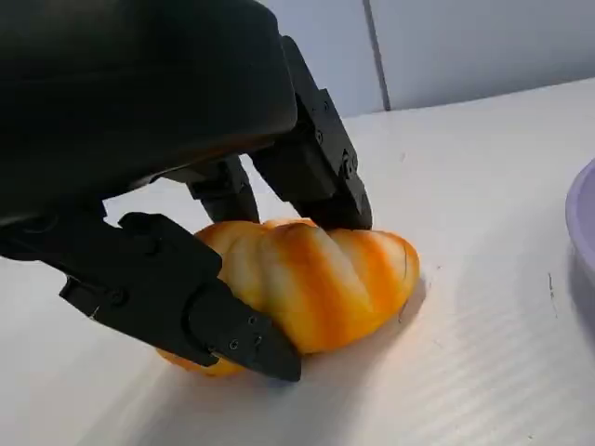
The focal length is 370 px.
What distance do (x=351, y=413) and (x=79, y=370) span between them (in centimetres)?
14.1

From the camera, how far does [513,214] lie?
0.610ft

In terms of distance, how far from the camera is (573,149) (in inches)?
8.89

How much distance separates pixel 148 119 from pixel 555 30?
40.6 centimetres

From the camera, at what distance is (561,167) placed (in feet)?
0.688

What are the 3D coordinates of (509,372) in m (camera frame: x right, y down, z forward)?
(0.066, 0.047, 0.115)

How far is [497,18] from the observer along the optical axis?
0.341 metres

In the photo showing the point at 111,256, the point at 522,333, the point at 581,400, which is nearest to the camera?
the point at 111,256

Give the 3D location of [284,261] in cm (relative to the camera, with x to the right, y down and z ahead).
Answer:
(-0.6, 1.3, 13.2)

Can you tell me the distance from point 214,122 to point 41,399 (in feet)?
0.584

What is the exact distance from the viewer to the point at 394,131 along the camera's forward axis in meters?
0.345

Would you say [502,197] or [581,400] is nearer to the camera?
[581,400]

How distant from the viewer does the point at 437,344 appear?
0.133m

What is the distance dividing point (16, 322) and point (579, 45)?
20.09 inches

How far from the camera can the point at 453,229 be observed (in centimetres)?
19.0

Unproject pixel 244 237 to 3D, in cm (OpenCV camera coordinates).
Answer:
(-2.2, 0.5, 14.0)

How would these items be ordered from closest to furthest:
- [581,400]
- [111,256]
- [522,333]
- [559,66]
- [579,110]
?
1. [111,256]
2. [581,400]
3. [522,333]
4. [579,110]
5. [559,66]

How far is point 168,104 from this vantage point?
6.3 centimetres

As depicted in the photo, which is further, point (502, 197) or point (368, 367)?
point (502, 197)

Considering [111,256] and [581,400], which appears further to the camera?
[581,400]

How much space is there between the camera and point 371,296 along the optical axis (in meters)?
0.137

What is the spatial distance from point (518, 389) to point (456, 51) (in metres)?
0.359

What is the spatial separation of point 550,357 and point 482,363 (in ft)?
0.068
